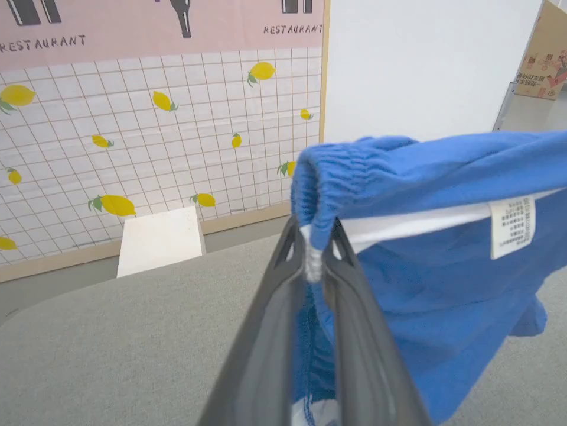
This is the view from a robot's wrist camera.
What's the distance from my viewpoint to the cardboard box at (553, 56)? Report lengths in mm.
roughly 1960 mm
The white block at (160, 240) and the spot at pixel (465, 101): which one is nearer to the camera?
the white block at (160, 240)
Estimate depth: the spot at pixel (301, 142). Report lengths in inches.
roughly 39.2 in
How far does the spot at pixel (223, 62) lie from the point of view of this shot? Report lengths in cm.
roughly 77.3 cm
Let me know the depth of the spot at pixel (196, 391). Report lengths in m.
roughly 0.358 m
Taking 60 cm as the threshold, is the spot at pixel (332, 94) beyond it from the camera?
yep
